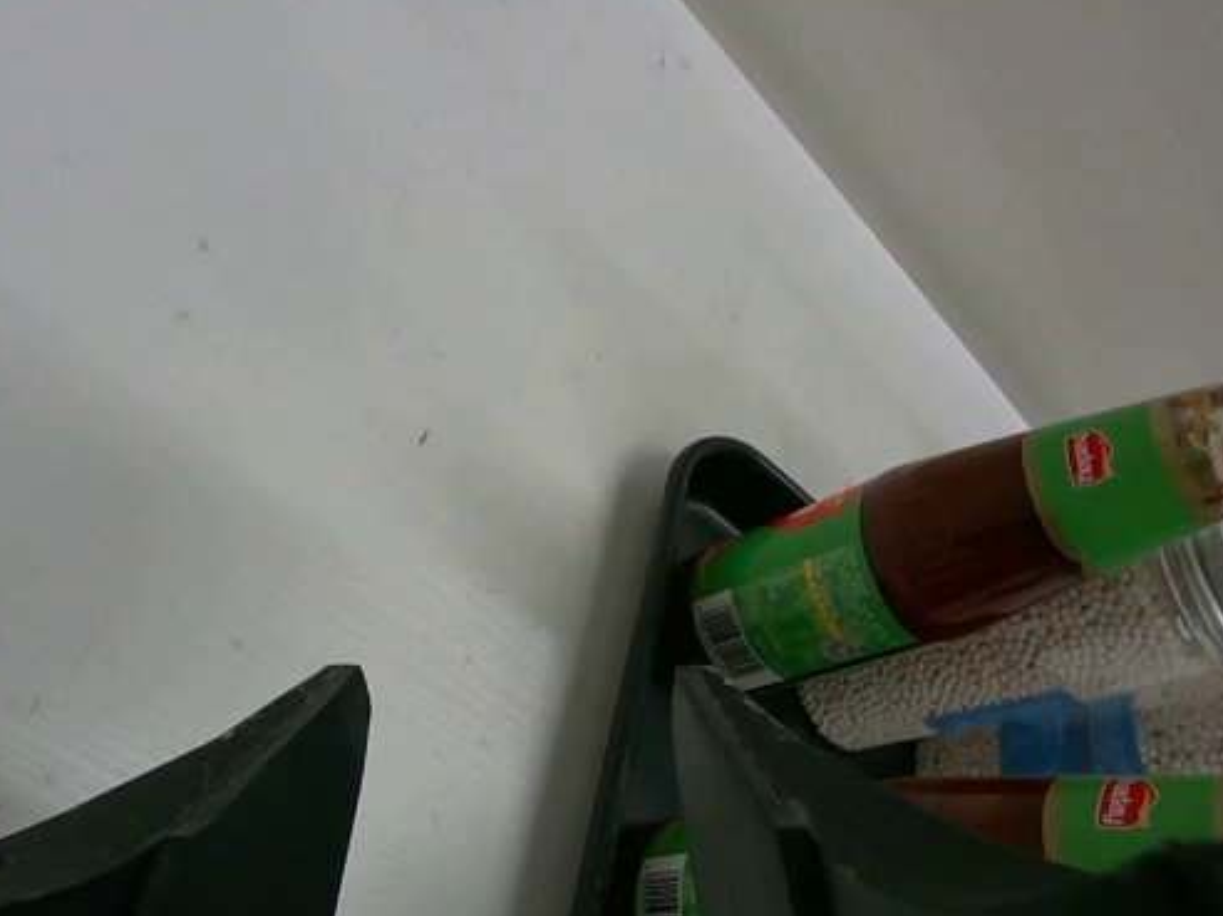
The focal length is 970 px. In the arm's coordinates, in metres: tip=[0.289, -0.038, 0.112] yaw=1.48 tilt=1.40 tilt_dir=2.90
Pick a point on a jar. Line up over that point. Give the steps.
Jar: pixel (1206, 604)
Where the gripper would land: (232, 805)
Gap right in the picture ≈ 0.208 m
Gap up in the picture ≈ 0.061 m
Picture right, in the arm's axes = (cos(yaw), sin(yaw)) = (cos(1.48), sin(1.48)) = (0.091, 0.996)
Picture up, in the arm's axes = (-sin(yaw), cos(yaw)) = (-0.996, 0.091)
Move = gap right × picture right + gap up × picture up = 0.208 × (0.091, 0.996) + 0.061 × (-0.996, 0.091) = (-0.042, 0.213) m
Goal = tip + move = (0.289, -0.038) + (-0.042, 0.213) = (0.247, 0.175) m
Distance to move = √((-0.042)² + 0.213²) = 0.217 m
Lined up before the move (within 0.02 m)? 0.217 ≥ 0.02, so no
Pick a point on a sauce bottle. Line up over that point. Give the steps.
Sauce bottle: pixel (958, 539)
Where the gripper would land: (232, 805)
Gap right in the picture ≈ 0.138 m
Gap up in the picture ≈ 0.071 m
Picture right, in the arm's axes = (cos(yaw), sin(yaw)) = (cos(1.48), sin(1.48)) = (0.091, 0.996)
Picture up, in the arm's axes = (-sin(yaw), cos(yaw)) = (-0.996, 0.091)
Move = gap right × picture right + gap up × picture up = 0.138 × (0.091, 0.996) + 0.071 × (-0.996, 0.091) = (-0.058, 0.144) m
Goal = tip + move = (0.289, -0.038) + (-0.058, 0.144) = (0.231, 0.106) m
Distance to move = √((-0.058)² + 0.144²) = 0.155 m
Lined up before the move (within 0.02 m)? 0.155 ≥ 0.02, so no
